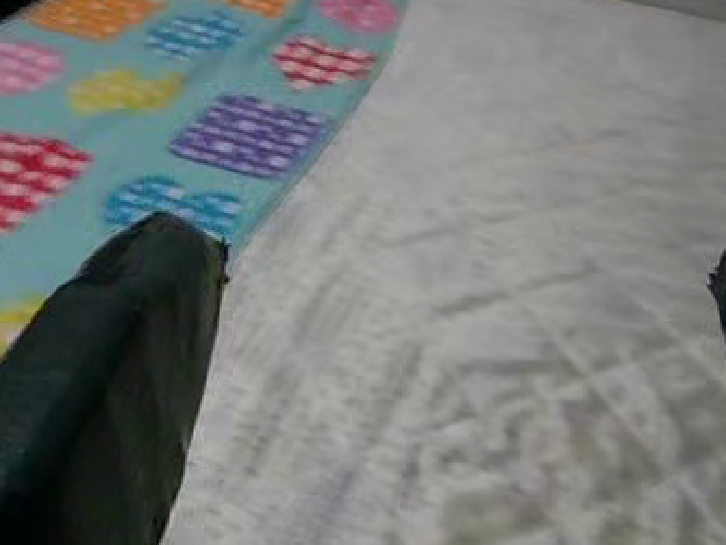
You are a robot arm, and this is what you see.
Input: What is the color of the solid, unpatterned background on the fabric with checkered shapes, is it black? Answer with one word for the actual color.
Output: Turquoise
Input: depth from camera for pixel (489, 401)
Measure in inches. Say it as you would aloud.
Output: Twenty-two inches.
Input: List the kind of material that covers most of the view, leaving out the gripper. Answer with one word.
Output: Fabric
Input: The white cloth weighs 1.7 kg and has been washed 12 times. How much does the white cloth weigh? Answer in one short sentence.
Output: The white cloth weighs 1.7 kg.
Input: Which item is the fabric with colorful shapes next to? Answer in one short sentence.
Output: The fabric with colorful shapes is next to the white cloth.
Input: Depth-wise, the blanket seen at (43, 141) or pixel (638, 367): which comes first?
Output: Pixel (638, 367).
